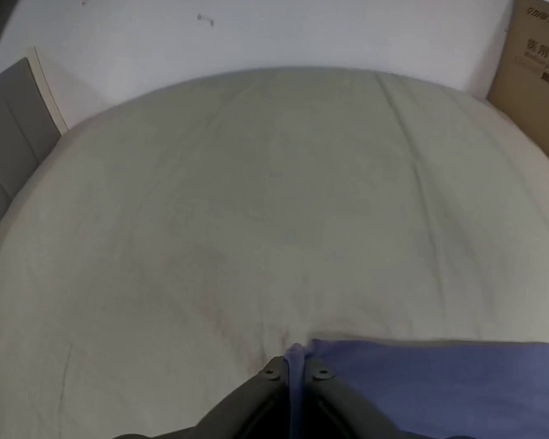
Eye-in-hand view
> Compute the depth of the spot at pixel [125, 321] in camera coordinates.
Approximately 138 mm.
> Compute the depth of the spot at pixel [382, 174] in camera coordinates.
Approximately 216 mm.
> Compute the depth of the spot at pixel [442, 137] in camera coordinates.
Approximately 277 mm.
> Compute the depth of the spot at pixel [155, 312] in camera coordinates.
Approximately 141 mm.
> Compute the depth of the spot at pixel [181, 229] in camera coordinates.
Approximately 189 mm.
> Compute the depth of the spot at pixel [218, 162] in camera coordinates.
Approximately 248 mm.
